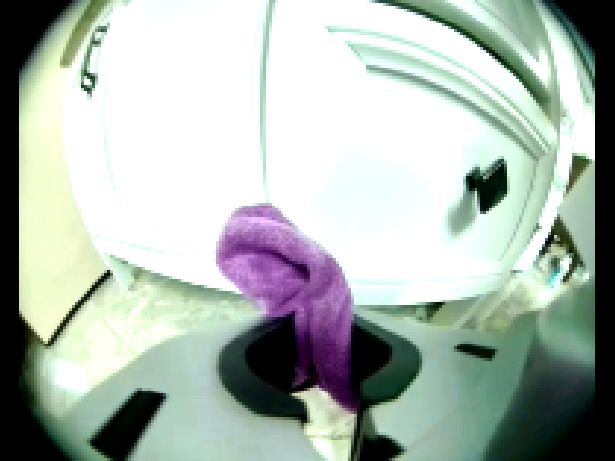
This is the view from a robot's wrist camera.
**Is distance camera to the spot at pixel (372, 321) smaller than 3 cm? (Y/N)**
N

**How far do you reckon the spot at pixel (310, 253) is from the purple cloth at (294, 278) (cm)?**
2.0 cm

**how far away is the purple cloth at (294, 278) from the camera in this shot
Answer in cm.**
8.9 cm

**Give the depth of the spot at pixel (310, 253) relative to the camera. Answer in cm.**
8.4 cm

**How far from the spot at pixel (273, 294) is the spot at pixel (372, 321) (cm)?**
6.2 cm

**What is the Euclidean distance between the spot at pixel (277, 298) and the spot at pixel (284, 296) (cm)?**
0.4 cm

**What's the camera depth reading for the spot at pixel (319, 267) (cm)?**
8.1 cm

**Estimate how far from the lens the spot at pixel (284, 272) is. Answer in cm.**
9.0 cm

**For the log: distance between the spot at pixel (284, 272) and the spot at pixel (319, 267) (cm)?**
2.4 cm

